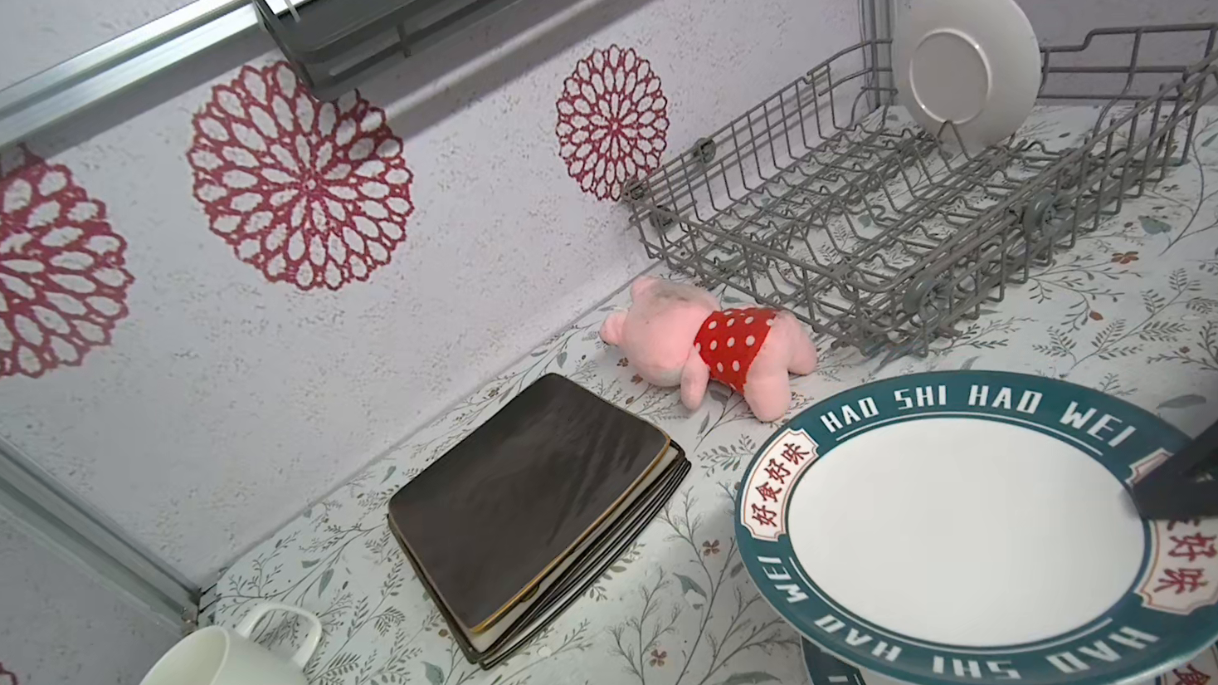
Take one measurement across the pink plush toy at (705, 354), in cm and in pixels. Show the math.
Real size ≈ 9.1 cm
Edges: (690, 409), (719, 308)
Size in the image = √((719 - 690)² + (409 - 308)²) = 105 px
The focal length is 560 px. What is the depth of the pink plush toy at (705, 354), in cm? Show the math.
Distance from the camera = focal length × real size / size in the image = 560 × 9.1 / 105 = 48.5 cm
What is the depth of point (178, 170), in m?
0.531
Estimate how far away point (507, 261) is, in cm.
72.6
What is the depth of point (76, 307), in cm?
53.1
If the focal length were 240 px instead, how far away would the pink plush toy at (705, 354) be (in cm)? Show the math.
Distance from the camera = focal length × real size / size in the image = 240 × 9.1 / 105 = 20.8 cm
